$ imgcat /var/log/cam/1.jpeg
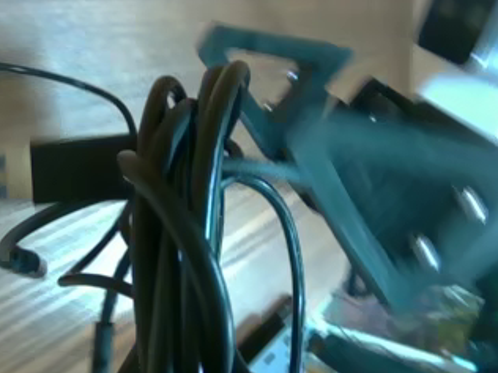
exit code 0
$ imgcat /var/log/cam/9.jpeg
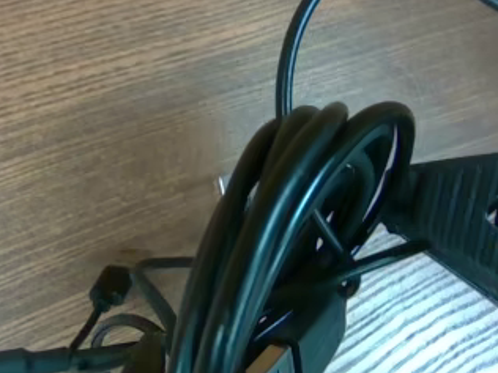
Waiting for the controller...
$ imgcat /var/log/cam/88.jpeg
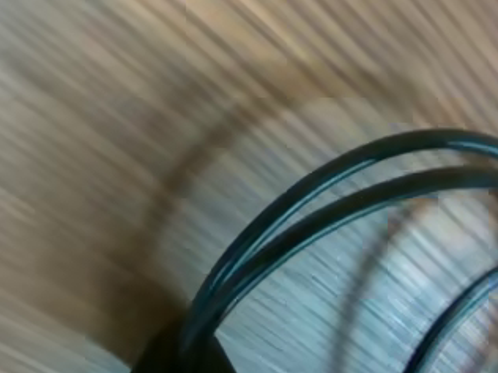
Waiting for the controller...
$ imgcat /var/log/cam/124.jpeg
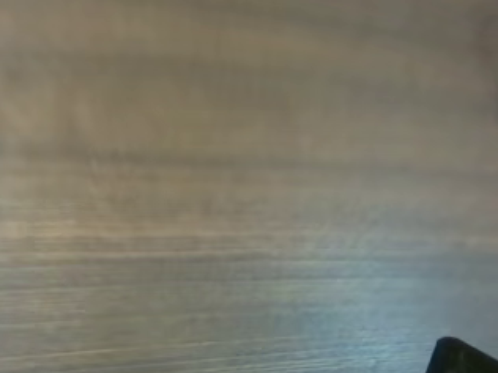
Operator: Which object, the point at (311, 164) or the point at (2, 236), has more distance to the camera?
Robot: point at (311, 164)
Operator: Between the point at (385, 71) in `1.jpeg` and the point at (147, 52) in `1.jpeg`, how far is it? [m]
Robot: 0.455
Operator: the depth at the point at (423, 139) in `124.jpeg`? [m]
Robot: 0.368
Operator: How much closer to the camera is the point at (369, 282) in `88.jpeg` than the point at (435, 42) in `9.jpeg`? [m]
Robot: 0.209
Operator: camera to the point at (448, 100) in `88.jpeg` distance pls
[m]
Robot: 0.099
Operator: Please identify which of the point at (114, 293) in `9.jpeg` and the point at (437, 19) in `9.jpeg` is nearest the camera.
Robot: point at (114, 293) in `9.jpeg`
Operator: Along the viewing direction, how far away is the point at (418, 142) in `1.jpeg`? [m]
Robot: 0.163
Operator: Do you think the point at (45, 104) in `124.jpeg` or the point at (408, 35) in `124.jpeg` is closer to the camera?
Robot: point at (45, 104) in `124.jpeg`
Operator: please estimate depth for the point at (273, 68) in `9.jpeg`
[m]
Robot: 0.264
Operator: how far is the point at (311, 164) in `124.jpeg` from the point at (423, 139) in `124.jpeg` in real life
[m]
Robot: 0.094
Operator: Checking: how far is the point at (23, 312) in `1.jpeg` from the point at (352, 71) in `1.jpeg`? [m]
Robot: 0.468
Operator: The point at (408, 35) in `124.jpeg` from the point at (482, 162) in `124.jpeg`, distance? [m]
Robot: 0.107
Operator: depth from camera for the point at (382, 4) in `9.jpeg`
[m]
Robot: 0.298
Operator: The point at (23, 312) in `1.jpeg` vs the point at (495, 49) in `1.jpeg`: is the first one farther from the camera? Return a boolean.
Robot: true
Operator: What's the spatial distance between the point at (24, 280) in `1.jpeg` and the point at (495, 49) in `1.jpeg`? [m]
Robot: 0.258
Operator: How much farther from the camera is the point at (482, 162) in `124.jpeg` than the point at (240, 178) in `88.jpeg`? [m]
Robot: 0.297
